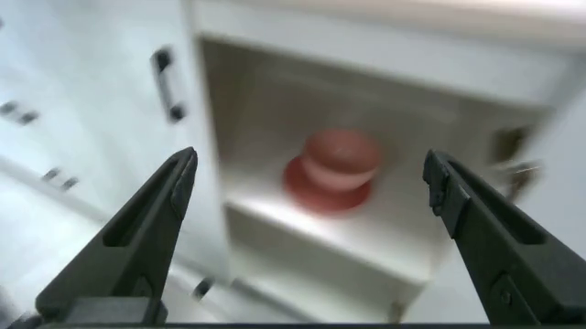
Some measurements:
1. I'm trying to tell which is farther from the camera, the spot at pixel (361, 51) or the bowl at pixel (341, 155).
the bowl at pixel (341, 155)
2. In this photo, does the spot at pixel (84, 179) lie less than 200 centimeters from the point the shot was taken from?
yes
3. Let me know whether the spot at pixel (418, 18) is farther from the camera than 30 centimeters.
no
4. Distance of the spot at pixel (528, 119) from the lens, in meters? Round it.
approx. 0.27 meters
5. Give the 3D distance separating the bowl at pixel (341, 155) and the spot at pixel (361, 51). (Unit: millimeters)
approx. 338 millimeters
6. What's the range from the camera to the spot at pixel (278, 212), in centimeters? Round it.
approx. 50 centimeters
